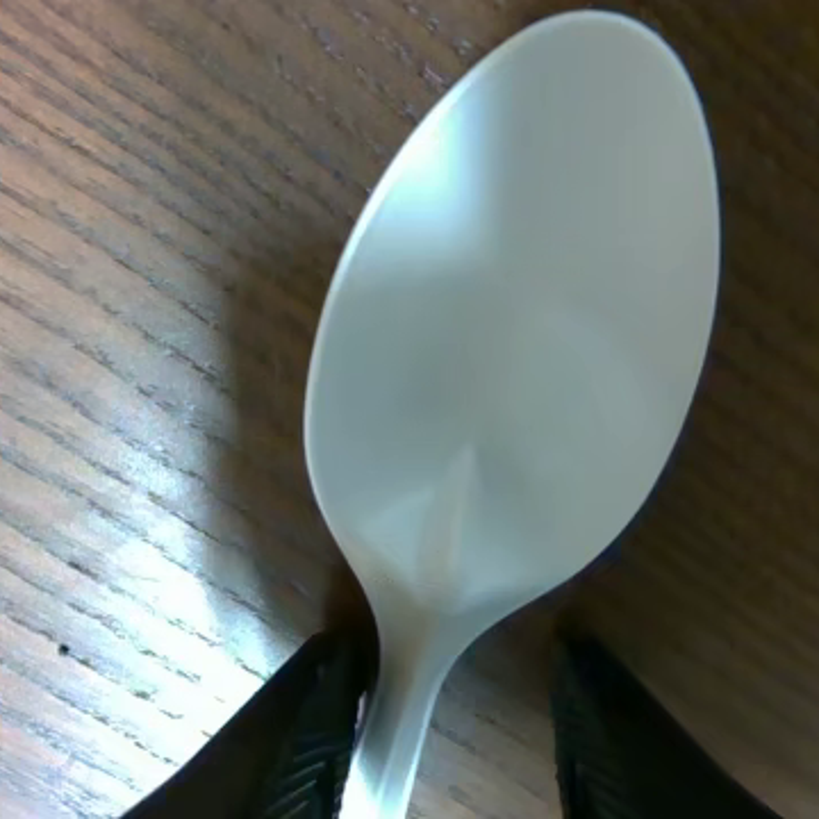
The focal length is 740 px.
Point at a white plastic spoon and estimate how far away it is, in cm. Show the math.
Location: (508, 387)
Endpoints: (313, 360), (658, 475)
Apparent size = √((658 - 313)² + (475 - 360)²) = 364 px
True size ≈ 3.8 cm
Distance from the camera = focal length × true size / apparent size = 740 × 3.8 / 364 = 7.7 cm
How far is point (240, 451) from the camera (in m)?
0.088
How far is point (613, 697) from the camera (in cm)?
7.2
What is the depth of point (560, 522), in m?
0.081
